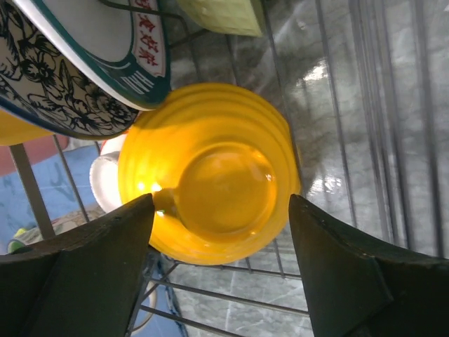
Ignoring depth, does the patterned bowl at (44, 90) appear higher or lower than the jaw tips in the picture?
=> Higher.
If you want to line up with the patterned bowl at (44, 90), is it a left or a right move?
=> Left.
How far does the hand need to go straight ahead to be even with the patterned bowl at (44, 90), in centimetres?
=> 1.8 centimetres.
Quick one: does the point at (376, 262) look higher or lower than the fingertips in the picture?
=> Lower.
